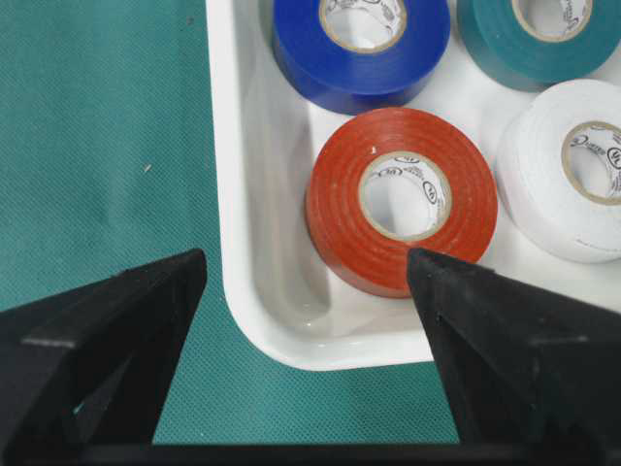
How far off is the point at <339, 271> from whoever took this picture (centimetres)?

23.6

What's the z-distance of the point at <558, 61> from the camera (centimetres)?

26.4

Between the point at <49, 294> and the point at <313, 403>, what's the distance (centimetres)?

10.6

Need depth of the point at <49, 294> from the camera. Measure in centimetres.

23.5

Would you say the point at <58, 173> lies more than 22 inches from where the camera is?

Nope

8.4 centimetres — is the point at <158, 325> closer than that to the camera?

Nope

